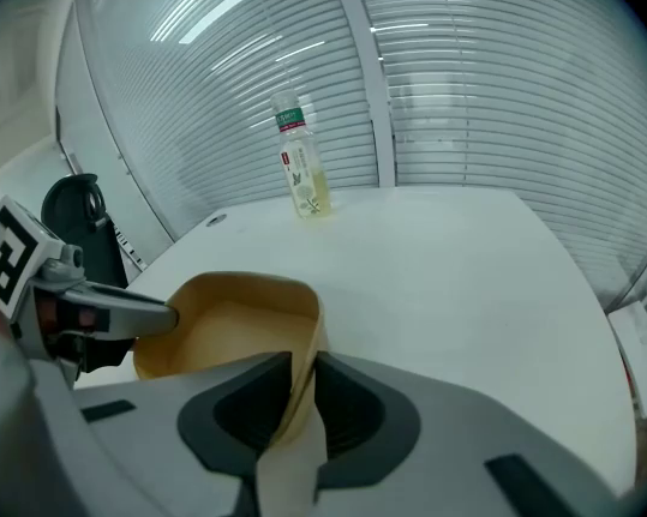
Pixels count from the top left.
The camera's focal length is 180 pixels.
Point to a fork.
Fork not found

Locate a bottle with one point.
column 300, row 166

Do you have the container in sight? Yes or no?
Yes

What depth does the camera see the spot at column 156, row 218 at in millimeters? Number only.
743

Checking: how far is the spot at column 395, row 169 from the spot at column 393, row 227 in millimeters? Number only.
176

